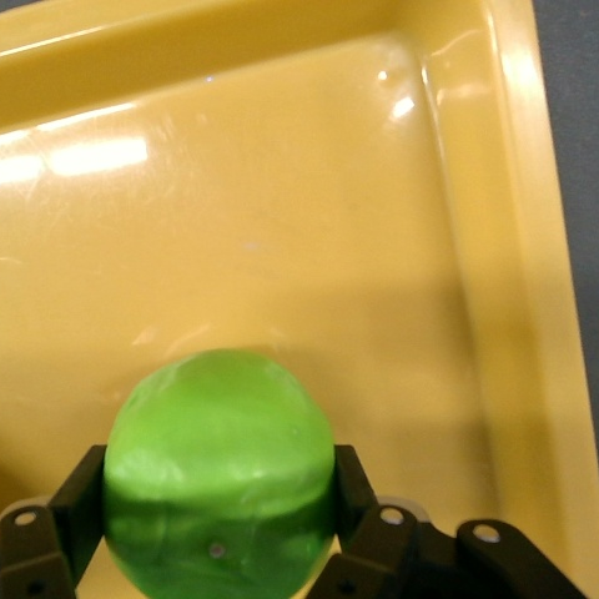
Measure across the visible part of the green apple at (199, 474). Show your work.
Actual size ≈ 6.4 cm
Edges: (104, 474), (332, 474)
Size in pixels = 332 - 104 = 228 px
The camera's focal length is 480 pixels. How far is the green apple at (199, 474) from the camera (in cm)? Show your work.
Depth = focal length × actual size / size in pixels = 480 × 6.4 / 228 = 13.5 cm
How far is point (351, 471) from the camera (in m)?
0.136
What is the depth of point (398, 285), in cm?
18.2
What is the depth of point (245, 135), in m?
0.176
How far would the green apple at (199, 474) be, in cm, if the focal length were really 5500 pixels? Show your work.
Depth = focal length × actual size / size in pixels = 5500 × 6.4 / 228 = 154.4 cm
